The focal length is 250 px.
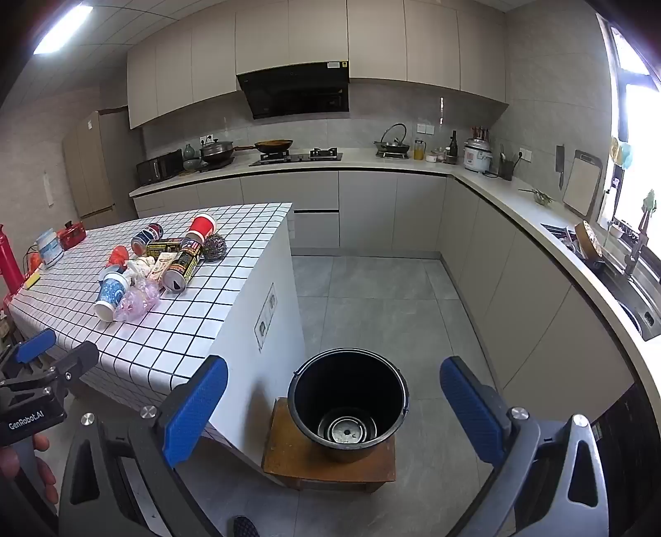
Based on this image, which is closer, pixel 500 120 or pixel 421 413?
pixel 421 413

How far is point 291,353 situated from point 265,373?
0.31 m

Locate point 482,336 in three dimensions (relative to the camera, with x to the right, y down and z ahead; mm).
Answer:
(889, 308, 1299)

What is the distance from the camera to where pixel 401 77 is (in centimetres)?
138.2

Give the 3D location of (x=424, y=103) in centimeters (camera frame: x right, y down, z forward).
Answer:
(82.0, -162.8, 174.9)

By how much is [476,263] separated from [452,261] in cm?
38.5

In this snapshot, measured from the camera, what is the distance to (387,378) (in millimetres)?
533

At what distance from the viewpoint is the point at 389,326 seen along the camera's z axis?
60.49 inches

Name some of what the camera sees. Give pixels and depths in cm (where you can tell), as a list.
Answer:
- can (181,267): 42.5 cm
- rice cooker (476,155): 156.8 cm
- blue cup (110,294)
- red bottle (8,260)
- black bucket (349,403): 64.8 cm
- low wooden stool (288,458): 56.3 cm

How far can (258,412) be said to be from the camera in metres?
0.57

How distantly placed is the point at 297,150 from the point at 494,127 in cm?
189.9

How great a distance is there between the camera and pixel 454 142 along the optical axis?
1733 mm

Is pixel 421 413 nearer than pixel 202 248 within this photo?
No

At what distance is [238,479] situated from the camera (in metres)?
0.80

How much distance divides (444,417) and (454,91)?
7.645 ft

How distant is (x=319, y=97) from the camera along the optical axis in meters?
1.72

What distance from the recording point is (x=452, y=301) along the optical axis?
169.4 centimetres

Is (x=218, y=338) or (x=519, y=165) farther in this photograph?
(x=519, y=165)
